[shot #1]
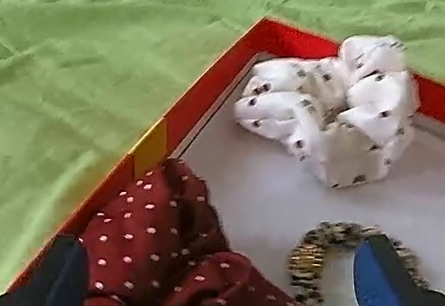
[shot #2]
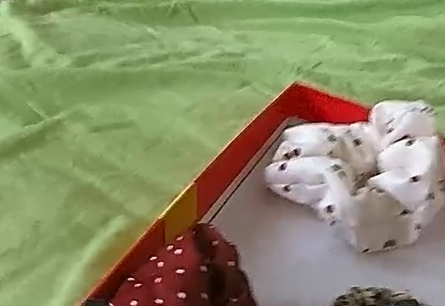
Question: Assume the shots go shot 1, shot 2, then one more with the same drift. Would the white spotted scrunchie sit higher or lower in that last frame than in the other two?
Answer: lower

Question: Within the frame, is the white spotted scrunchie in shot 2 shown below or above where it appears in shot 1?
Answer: below

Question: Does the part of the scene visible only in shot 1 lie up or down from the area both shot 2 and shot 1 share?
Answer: down

